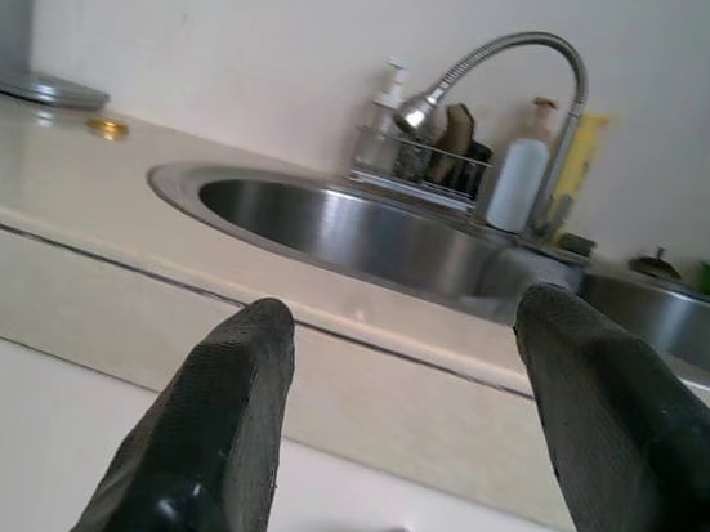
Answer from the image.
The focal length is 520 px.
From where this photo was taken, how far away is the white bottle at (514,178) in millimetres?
~738mm
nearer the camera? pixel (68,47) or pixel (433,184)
pixel (433,184)
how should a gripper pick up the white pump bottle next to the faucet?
grip it around the body and keep it upright, without pressing down on the pump.
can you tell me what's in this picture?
it's a kitchen counter with a sink, a curved faucet, a pump bottle and a small rack of cleaning things, with two dark gripper fingers in front.
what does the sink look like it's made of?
it looks like shiny metal, probably stainless steel.
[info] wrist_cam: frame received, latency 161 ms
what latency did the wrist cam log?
161 ms
